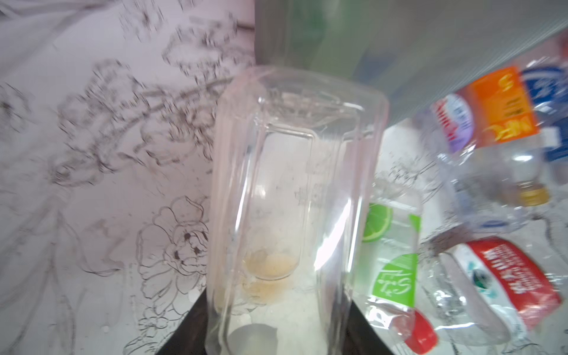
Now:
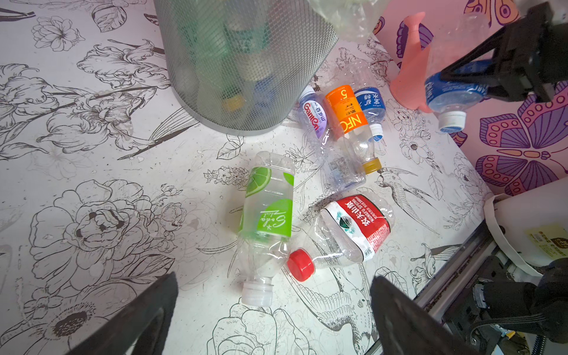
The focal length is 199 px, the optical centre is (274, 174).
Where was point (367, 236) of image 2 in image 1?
[519, 309]
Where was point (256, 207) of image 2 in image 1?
[371, 262]
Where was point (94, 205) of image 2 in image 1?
[188, 225]
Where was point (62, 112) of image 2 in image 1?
[153, 115]
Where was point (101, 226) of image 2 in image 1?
[195, 249]
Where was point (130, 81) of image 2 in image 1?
[214, 72]
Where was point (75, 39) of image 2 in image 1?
[159, 21]
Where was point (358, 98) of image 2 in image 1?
[524, 85]
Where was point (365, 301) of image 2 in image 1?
out of view
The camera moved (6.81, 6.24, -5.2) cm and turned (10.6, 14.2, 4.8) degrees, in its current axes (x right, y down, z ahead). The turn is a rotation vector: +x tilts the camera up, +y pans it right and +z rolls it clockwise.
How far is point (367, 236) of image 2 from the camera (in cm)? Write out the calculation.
Match in image 1: (519, 309)
Lens distortion: small, but non-square pixels can throw off triangulation
Estimated depth: about 27.1 cm
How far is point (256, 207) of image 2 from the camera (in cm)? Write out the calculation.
Match in image 1: (371, 262)
Lens distortion: small
Without the rotation = (371, 262) rotated by (-10.6, -14.2, -4.8) degrees = (330, 293)
Disparity in y = 293 - 207 = 86 px
Pixels from centre = 293 - 174 = 119 px
Depth = (focal length * move down - pixels from centre * move ahead) / disparity = (199 * 6.24 - 119 * (-5.2)) / 86 = (1241.76 - (-618.8)) / 86 = 1860.56 / 86 = 21.6 cm
